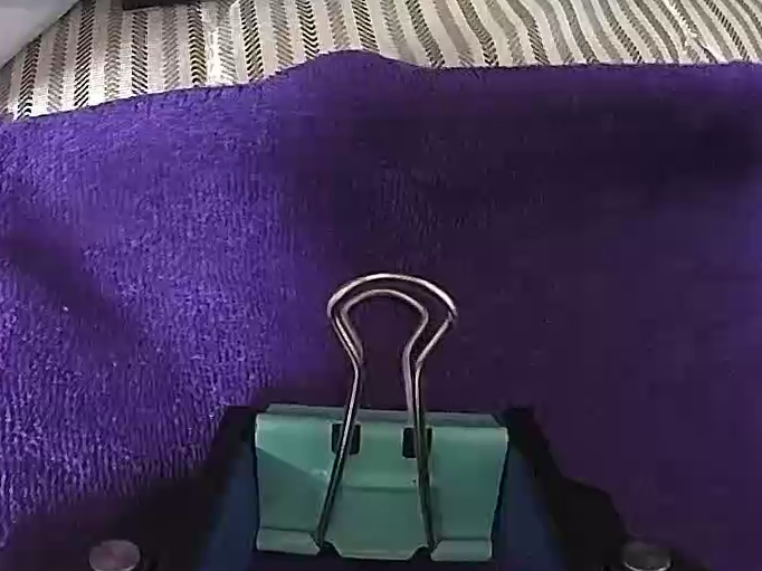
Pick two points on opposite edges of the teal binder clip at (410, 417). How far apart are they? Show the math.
True size ≈ 4.0 cm
Edges: (258, 414), (495, 419)
Size in pixels = √((495 − 258)² + (419 − 414)²) = 237 px
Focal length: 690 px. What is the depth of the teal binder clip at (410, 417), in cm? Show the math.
Distance from the camera = focal length × true size / size in pixels = 690 × 4.0 / 237 = 11.6 cm
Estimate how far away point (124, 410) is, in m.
0.113
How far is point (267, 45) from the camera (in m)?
0.179
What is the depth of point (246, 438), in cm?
10.7
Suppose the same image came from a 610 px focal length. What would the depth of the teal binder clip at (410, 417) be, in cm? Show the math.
Distance from the camera = focal length × true size / size in pixels = 610 × 4.0 / 237 = 10.3 cm
